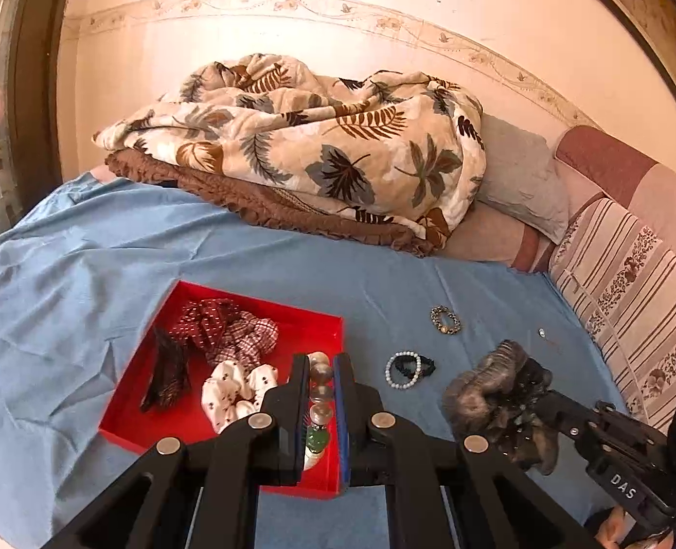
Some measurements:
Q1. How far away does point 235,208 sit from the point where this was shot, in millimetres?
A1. Point 235,208 sits about 585 millimetres away.

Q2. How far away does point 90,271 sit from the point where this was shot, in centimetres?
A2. The camera is 35.1 centimetres from point 90,271.

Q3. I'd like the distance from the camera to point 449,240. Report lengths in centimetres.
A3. Depth: 70.6 centimetres.

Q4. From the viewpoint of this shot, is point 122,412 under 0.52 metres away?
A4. Yes.

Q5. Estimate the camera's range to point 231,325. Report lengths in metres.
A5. It's 0.339 metres away.

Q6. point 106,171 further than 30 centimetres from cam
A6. Yes.

